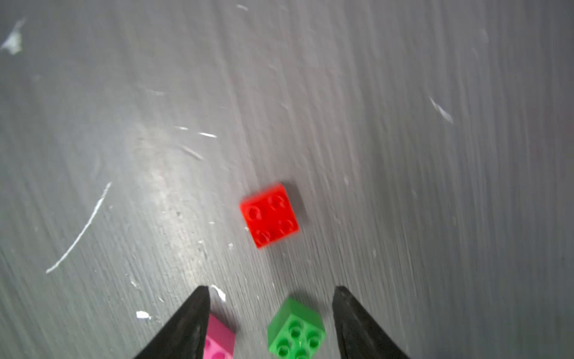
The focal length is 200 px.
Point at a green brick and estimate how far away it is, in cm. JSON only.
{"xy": [295, 328], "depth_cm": 14.0}
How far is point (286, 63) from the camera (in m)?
0.137
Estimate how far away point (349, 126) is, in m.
0.146
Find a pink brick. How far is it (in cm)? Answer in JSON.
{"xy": [218, 340], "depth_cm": 14.4}
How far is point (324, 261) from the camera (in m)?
0.157
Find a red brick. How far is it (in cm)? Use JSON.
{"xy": [270, 215], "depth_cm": 13.2}
